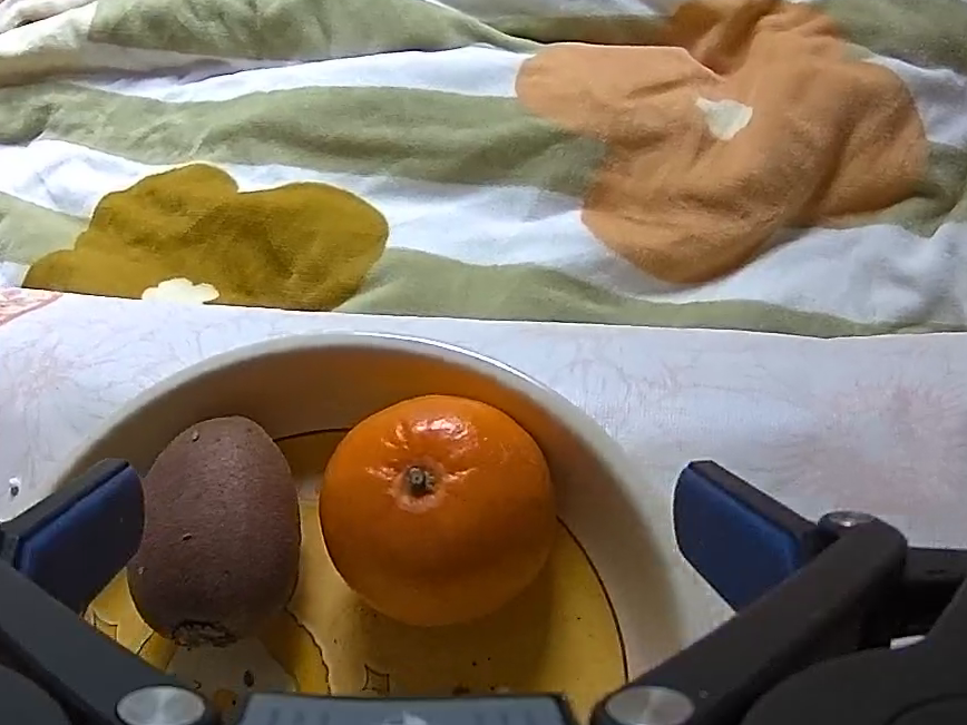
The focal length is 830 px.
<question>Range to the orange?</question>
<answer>approx. 0.19 m</answer>
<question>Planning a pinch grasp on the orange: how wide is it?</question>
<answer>approx. 0.06 m</answer>
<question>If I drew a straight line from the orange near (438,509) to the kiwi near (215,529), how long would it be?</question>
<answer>approx. 0.06 m</answer>
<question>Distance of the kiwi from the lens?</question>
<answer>approx. 0.21 m</answer>
